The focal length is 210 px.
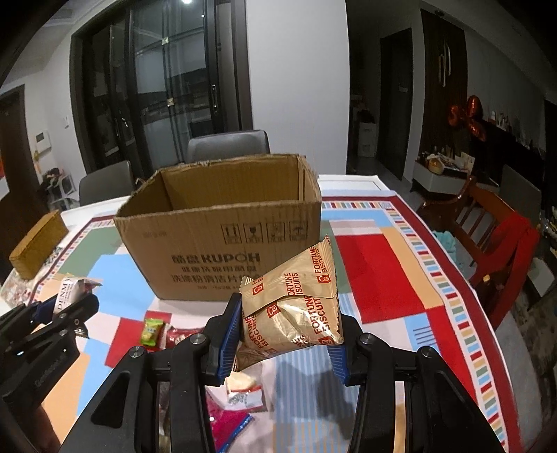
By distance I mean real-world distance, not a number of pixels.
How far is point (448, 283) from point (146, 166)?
6.104 feet

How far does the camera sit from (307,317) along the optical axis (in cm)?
8.2

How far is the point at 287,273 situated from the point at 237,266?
0.451 feet

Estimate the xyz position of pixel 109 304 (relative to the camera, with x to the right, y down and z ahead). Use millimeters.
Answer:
(-290, 108, 264)

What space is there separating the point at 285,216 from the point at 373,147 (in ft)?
11.490

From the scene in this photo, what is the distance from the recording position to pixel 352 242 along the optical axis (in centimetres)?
36.9

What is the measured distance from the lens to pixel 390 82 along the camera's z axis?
2.128 metres

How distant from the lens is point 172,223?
0.190 meters

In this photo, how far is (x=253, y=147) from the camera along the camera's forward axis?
81.2 centimetres

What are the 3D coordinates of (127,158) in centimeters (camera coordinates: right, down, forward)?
(-129.8, -68.6, 136.3)

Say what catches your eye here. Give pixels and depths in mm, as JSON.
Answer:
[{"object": "gold biscuit packet", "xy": [296, 300], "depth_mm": 89}]

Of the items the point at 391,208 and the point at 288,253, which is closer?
the point at 288,253

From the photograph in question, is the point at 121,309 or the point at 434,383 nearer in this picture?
the point at 434,383

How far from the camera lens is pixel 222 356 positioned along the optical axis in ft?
0.218

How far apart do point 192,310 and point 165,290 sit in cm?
4.7

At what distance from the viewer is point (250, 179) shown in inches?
12.35

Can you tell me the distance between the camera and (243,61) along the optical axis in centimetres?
90.7

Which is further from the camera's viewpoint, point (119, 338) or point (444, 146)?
point (444, 146)
